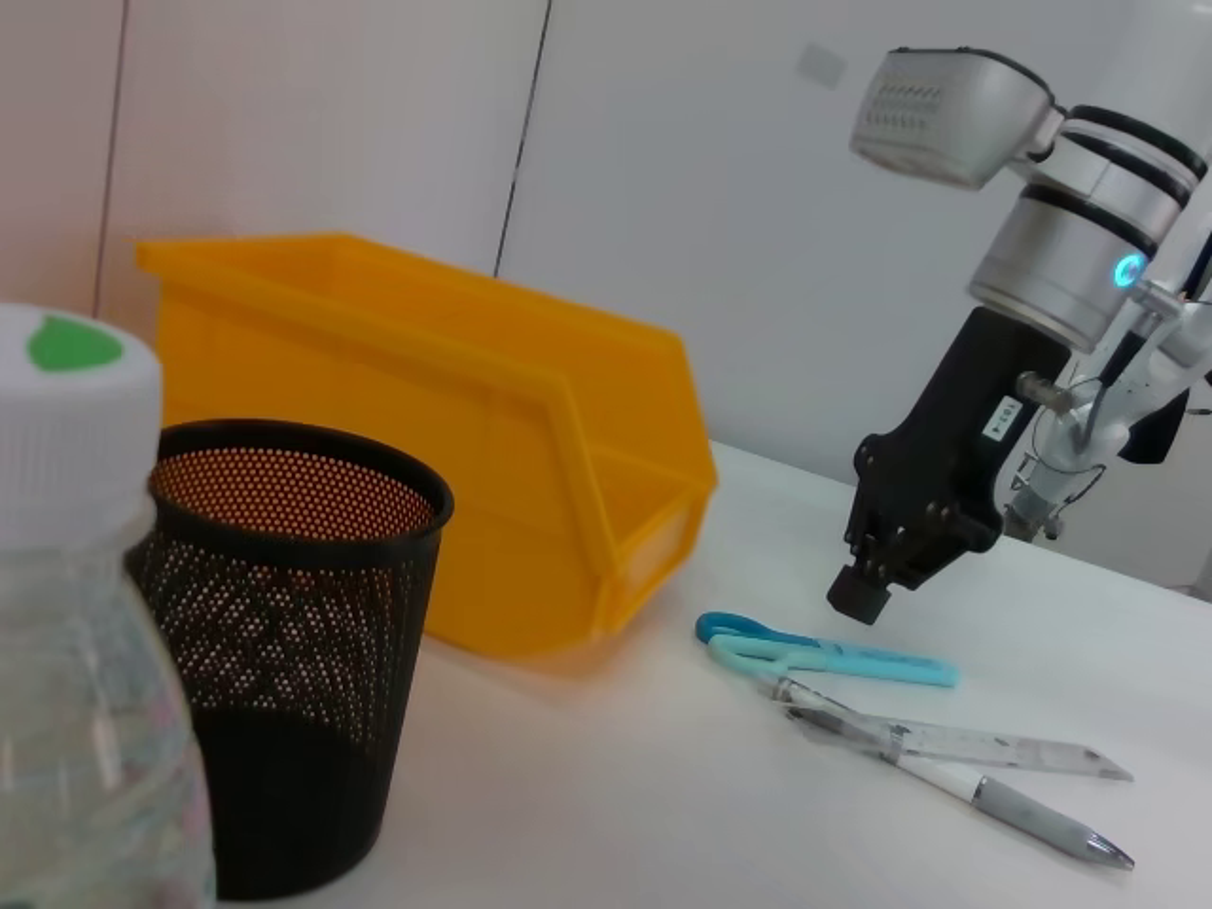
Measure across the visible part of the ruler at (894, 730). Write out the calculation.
Actual span ~ 13.0 cm
Opposite edges: (782, 705), (1090, 776)
Span in the image = sqrt((1090 - 782)**2 + (776 - 705)**2) = 316 px
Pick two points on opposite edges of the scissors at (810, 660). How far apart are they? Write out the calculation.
Actual span ~ 10.2 cm
Opposite edges: (695, 634), (913, 683)
Span in the image = sqrt((913 - 695)**2 + (683 - 634)**2) = 223 px
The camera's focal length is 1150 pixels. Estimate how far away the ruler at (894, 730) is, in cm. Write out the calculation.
Distance from the camera = focal length * actual span / span in the image = 1150 * 13.0 / 316 = 47.3 cm
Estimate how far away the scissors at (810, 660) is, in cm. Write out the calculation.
Distance from the camera = focal length * actual span / span in the image = 1150 * 10.2 / 223 = 52.6 cm
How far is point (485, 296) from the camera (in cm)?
53.7
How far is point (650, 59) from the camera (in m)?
0.809
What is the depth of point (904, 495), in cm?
48.2
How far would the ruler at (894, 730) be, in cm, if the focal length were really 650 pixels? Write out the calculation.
Distance from the camera = focal length * actual span / span in the image = 650 * 13.0 / 316 = 26.7 cm
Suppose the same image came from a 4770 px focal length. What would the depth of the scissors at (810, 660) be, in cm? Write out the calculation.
Distance from the camera = focal length * actual span / span in the image = 4770 * 10.2 / 223 = 218.2 cm
